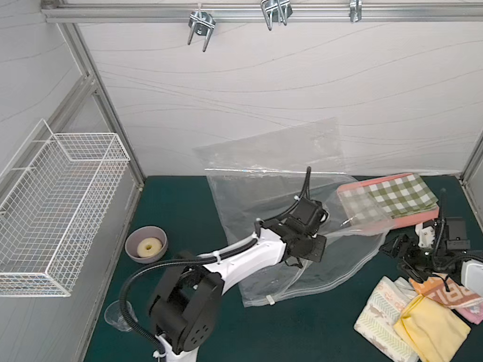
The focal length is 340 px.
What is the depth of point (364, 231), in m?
0.923
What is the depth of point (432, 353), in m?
0.820
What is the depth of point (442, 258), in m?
0.702
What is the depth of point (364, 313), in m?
0.892
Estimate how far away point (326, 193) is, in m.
1.182
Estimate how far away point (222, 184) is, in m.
1.222
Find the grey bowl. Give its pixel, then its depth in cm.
(145, 245), 100.8 cm
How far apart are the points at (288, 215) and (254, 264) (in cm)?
18.2
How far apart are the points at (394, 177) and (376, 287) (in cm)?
45.0
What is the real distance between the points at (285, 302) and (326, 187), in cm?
44.4
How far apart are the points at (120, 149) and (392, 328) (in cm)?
78.7
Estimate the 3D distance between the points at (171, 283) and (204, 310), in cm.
7.1
